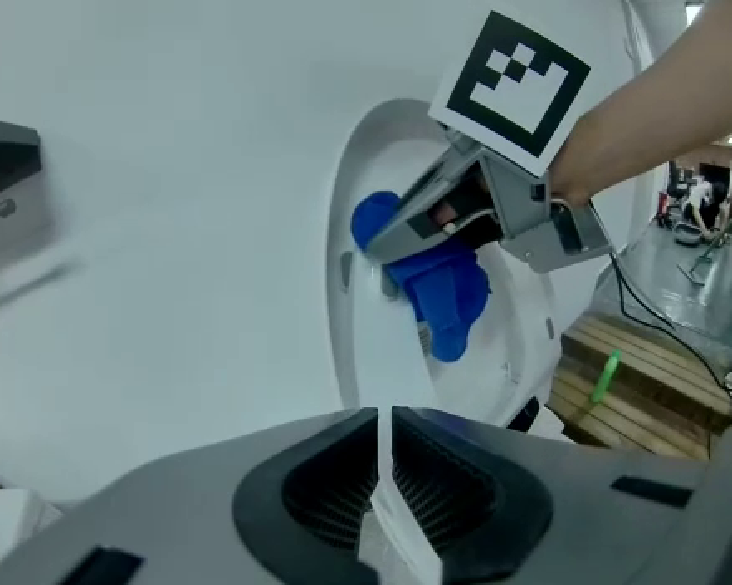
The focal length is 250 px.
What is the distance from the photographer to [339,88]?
287 mm

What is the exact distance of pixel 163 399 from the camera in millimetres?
273

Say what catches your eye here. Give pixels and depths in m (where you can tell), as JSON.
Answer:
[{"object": "cloth", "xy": [445, 294], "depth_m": 0.216}, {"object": "thin white scrap", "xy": [399, 560]}]

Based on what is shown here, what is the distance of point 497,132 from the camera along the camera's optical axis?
3.74 inches

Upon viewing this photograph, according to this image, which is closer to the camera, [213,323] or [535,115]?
[535,115]

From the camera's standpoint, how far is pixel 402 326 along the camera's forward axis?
255 millimetres

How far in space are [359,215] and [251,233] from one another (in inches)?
5.91

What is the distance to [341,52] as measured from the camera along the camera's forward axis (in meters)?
0.269

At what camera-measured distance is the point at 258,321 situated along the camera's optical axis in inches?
11.60

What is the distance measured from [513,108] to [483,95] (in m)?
0.015

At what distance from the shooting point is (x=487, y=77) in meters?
0.081

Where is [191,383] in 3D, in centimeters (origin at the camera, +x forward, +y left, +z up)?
(28.4, 22.4, -11.7)

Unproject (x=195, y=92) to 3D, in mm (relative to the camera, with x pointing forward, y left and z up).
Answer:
(218, 206, 231)

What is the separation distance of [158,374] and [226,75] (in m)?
0.380

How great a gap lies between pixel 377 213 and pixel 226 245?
0.194 meters

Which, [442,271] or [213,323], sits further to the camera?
[213,323]

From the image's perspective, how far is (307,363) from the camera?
1.017 ft

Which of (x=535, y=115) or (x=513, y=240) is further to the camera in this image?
(x=513, y=240)
